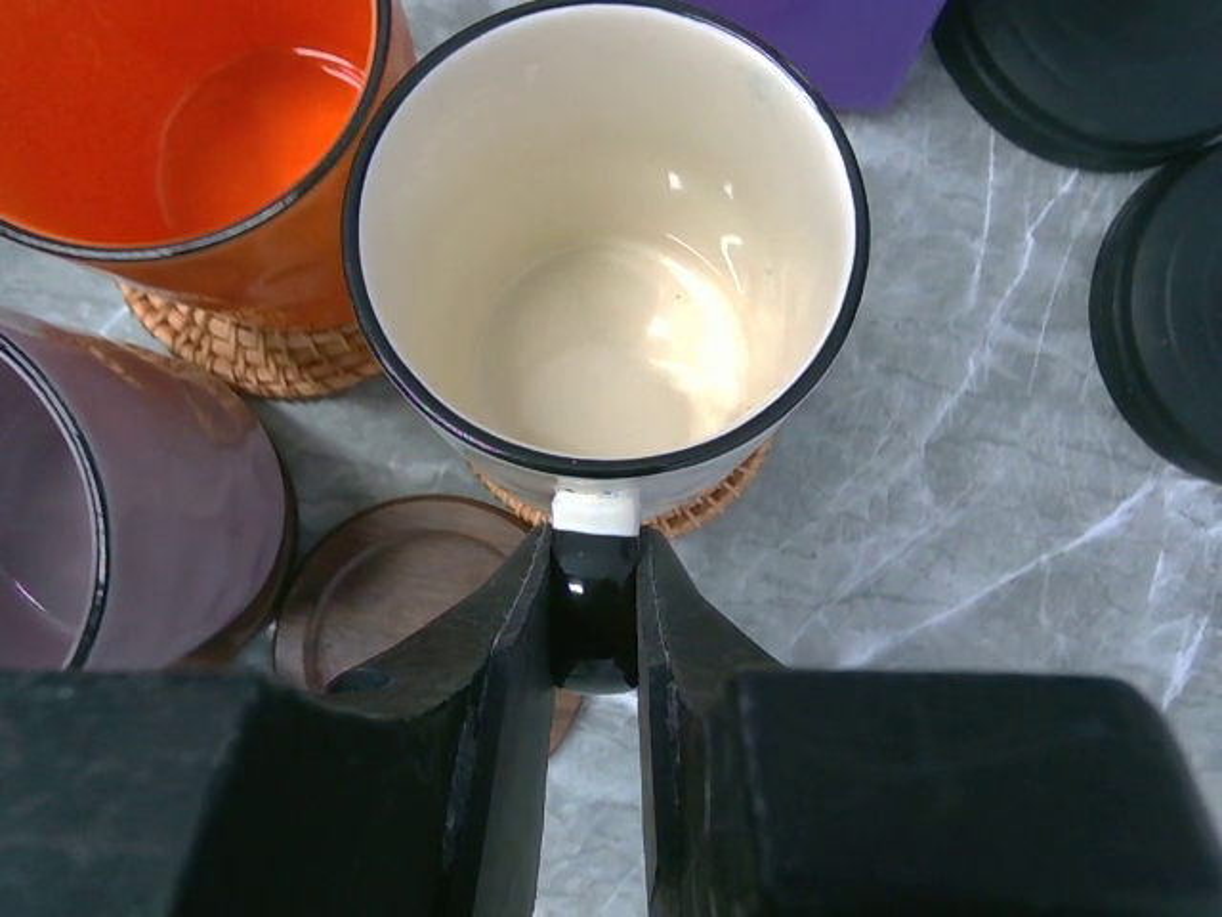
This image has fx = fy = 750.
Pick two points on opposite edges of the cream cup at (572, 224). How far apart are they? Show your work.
Real size ~ 8.6 cm
Opposite edges: (400, 86), (798, 404)
Size in the image = sqrt((798 - 400)**2 + (404 - 86)**2) = 509 px
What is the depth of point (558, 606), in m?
0.122
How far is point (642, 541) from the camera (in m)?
0.134
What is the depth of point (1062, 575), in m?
0.233
